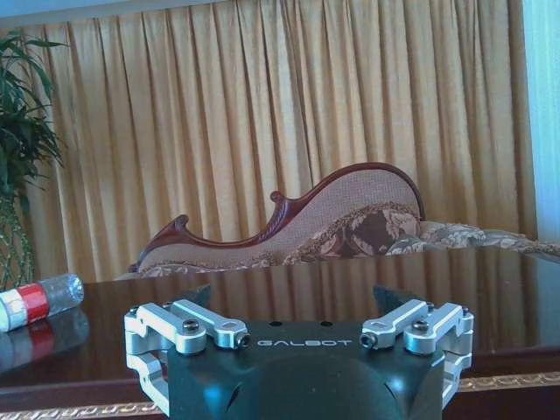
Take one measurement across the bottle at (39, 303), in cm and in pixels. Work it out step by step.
Real size: about 5.6 cm
Edge pixels: (32, 284), (44, 317)
Apparent size = sqrt((44 - 32)^2 + (317 - 284)^2) = 35 px
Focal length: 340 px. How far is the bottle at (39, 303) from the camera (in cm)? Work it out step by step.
Depth = focal length * real size / apparent size = 340 * 5.6 / 35 = 54.4 cm
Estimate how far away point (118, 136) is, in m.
2.487
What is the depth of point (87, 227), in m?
2.535
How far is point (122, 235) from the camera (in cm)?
255.5
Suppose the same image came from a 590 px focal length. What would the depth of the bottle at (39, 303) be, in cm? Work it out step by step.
Depth = focal length * real size / apparent size = 590 * 5.6 / 35 = 94.4 cm
